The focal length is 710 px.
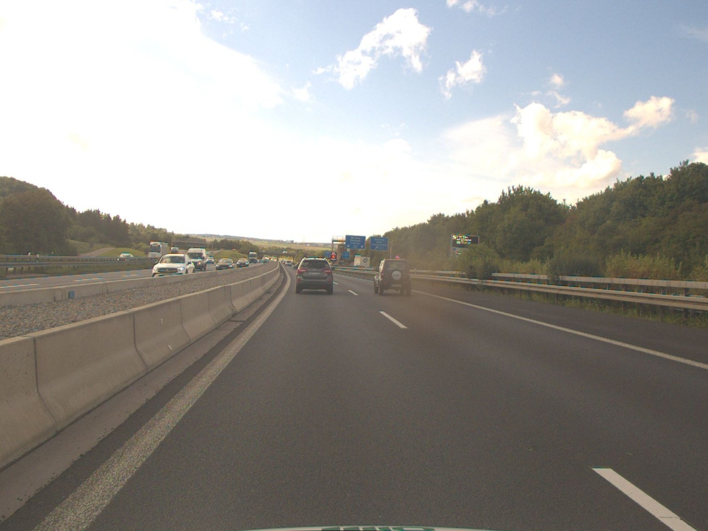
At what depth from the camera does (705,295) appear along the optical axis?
794 inches

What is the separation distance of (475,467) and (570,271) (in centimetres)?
2634

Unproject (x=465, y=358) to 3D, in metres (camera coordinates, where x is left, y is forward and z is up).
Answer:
(-1.83, 11.84, -1.46)

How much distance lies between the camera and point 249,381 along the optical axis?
9.16 m

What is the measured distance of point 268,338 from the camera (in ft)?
47.7

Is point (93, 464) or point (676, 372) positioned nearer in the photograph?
point (93, 464)

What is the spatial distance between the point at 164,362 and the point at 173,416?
13.0 ft

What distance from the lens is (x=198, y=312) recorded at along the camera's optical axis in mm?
15027

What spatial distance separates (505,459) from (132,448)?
9.99 ft

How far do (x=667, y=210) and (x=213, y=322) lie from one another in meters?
68.1

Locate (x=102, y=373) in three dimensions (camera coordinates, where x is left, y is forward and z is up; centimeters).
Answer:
(285, 805, -117)

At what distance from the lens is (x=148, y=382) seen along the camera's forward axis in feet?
30.6

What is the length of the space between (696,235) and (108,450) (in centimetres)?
6712

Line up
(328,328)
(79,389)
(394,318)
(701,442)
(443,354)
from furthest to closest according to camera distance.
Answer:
(394,318) > (328,328) > (443,354) > (79,389) > (701,442)

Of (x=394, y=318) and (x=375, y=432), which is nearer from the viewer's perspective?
(x=375, y=432)

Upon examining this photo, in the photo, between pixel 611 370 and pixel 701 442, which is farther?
pixel 611 370

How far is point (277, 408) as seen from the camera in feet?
25.0

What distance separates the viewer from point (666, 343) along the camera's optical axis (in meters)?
14.2

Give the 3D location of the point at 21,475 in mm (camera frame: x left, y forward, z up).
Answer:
(2454, 5236, -1480)

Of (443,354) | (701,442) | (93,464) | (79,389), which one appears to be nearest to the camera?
(93,464)

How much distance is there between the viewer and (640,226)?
76.8 meters

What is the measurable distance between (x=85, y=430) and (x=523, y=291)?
32163 mm

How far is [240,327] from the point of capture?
17.0 metres
